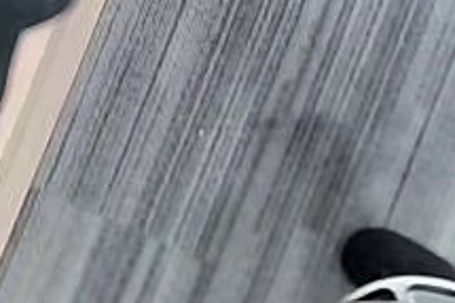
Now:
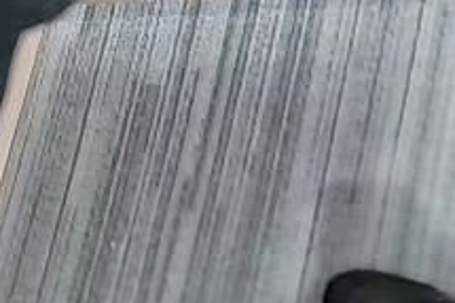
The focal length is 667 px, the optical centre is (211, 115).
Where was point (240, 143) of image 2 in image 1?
[350, 52]
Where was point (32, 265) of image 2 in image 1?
[113, 142]
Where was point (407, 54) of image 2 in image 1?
out of view
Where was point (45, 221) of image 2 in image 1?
[132, 100]
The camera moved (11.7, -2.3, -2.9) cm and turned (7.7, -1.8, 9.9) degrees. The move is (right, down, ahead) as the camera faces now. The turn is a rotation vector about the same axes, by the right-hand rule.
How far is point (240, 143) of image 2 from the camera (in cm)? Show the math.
Match in image 1: (350, 52)
Lens distortion: small
Corrected for the turn = (350, 52) rotated by (-7.7, 1.8, -9.9) degrees = (366, 116)
Disparity in x = 366 - 240 = 126 px
Pixels from centre = 366 - 211 = 155 px
Depth = (focal length * move right - pixels from centre * move ahead) / disparity = (667 * 11.7 - 155 * (-2.9)) / 126 = (7803.9 - (-449.5)) / 126 = 8253.4 / 126 = 65.5 cm
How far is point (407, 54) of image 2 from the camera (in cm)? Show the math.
Match in image 1: out of view, so can't triangulate
Depth: about 63.0 cm
